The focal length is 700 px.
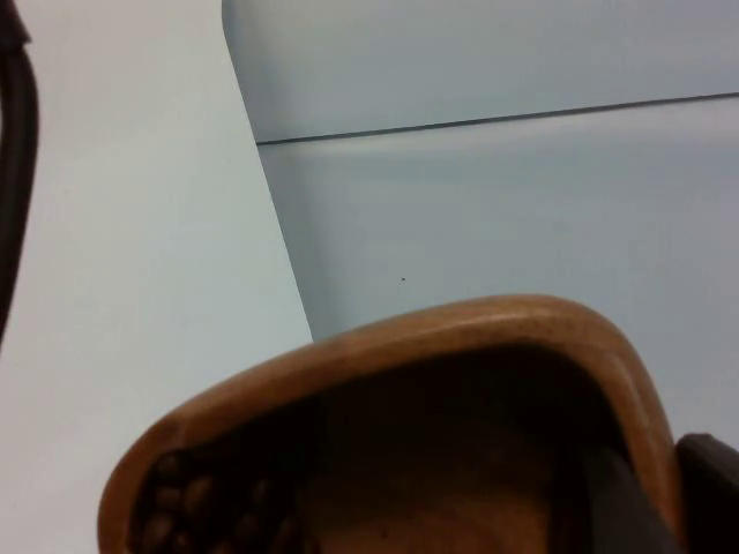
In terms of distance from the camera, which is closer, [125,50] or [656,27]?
[656,27]

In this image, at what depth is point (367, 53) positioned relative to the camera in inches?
17.90

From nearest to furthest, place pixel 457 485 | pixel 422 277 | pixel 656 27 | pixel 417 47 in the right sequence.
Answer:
pixel 457 485
pixel 656 27
pixel 417 47
pixel 422 277

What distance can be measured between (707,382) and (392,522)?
365mm

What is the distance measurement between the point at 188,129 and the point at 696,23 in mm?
296

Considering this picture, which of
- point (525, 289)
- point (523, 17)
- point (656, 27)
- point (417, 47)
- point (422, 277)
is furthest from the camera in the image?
point (422, 277)

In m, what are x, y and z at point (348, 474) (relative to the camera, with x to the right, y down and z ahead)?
(-0.004, 0.037, 0.147)

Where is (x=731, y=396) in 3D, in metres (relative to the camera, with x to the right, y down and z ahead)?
(0.227, 0.062, 0.445)

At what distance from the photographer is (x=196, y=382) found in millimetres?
461

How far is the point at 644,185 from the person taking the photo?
1.356ft

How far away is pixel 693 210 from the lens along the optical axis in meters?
0.407

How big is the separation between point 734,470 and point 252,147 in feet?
1.435

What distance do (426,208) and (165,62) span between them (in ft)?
0.625

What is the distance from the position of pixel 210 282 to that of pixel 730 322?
325 mm

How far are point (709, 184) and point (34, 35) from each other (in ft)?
1.210

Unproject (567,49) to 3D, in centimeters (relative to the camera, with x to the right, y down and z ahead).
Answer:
(11.1, -13.9, 39.7)

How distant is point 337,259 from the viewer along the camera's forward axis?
549mm

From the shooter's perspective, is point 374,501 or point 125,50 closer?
point 374,501

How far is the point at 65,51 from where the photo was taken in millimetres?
374

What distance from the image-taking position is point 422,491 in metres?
0.147

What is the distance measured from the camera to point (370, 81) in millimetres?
463

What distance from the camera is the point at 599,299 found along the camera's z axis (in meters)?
0.456

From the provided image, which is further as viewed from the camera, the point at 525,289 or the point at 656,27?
the point at 525,289
